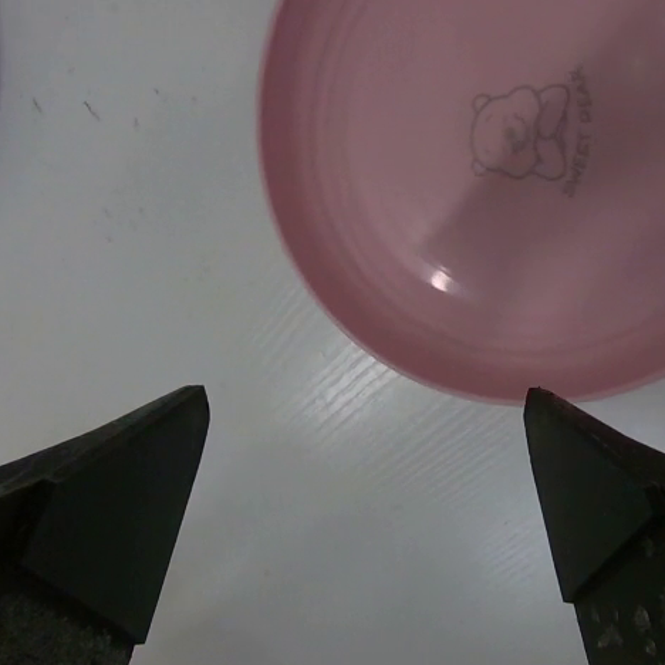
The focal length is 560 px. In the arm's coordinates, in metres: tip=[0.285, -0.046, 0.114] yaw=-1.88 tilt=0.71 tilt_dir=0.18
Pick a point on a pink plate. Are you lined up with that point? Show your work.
Pink plate: at (553, 191)
Where the gripper would land if lowered straight down: (458, 321)
Gap right in the image ≈ 0.034 m
Gap up in the image ≈ 0.054 m
Image right, in the arm's axes = (cos(yaw), sin(yaw)) = (cos(-1.88), sin(-1.88)) = (-0.304, -0.953)
Image up, in the arm's axes = (-sin(yaw), cos(yaw)) = (0.953, -0.304)
Move = gap right × image right + gap up × image up = 0.034 × (-0.304, -0.953) + 0.054 × (0.953, -0.304) = (0.041, -0.049) m
Target = tip + move = (0.285, -0.046) + (0.041, -0.049) = (0.326, -0.095) m
Length of the move = √(0.041² + (-0.049)²) = 0.064 m
Lined up (within 0.02 m)? 0.064 ≥ 0.02, so no
